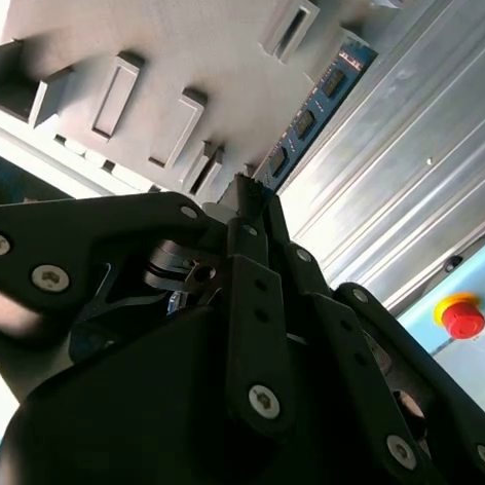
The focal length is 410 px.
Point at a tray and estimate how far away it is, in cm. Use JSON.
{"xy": [102, 32], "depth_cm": 25.4}
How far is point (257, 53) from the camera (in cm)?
26.0
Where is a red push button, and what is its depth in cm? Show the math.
Pixel: (462, 320)
Opposite edges: (450, 294), (466, 339)
Apparent size = sqrt((466 - 450)^2 + (339 - 294)^2) = 48 px
True size ≈ 3.6 cm
Distance = focal length * true size / apparent size = 410 * 3.6 / 48 = 30.8 cm
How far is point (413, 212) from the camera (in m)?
0.33
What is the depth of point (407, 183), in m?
0.31
